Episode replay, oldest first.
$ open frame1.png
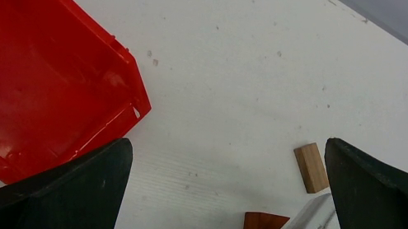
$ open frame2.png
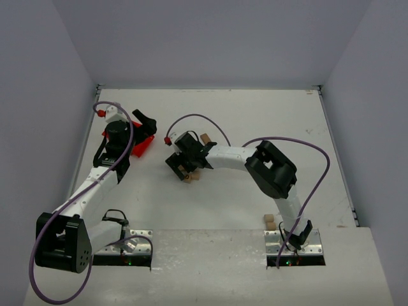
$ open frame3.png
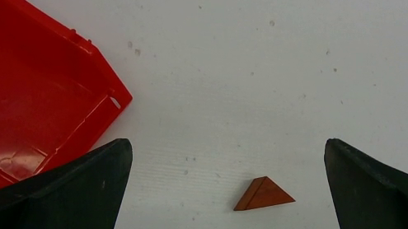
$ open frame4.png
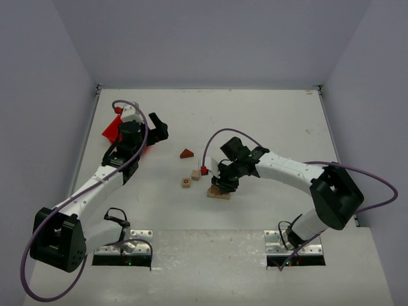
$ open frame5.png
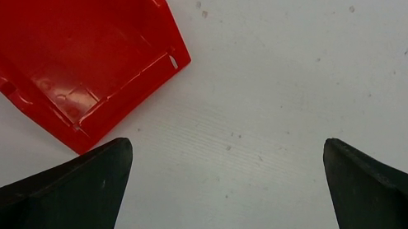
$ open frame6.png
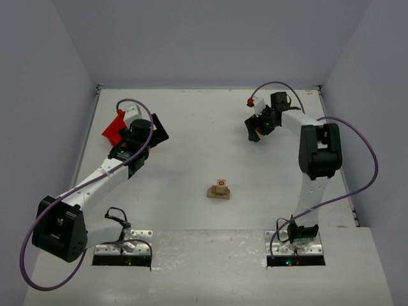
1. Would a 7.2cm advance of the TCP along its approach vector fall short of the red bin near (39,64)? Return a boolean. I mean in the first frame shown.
true
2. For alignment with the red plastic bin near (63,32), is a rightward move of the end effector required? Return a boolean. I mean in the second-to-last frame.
false
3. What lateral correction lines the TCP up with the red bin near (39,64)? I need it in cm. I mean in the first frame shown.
Around 17.2cm left.
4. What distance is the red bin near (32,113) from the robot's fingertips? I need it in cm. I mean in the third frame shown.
23.0cm away.
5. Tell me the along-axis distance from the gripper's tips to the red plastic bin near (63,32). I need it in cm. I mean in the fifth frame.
Around 16.0cm to go.
